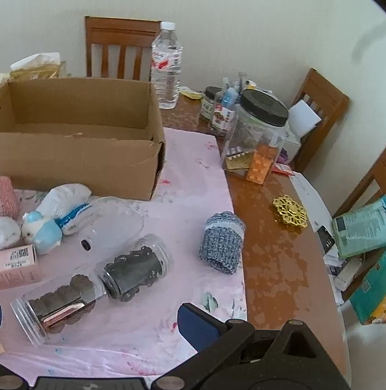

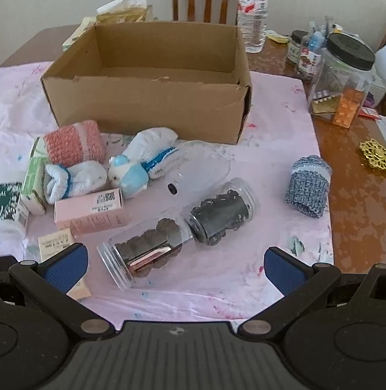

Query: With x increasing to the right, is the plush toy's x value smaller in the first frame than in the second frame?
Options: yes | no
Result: yes
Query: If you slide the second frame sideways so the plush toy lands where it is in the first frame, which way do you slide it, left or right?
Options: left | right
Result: left
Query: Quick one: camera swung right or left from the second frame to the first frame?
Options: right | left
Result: right
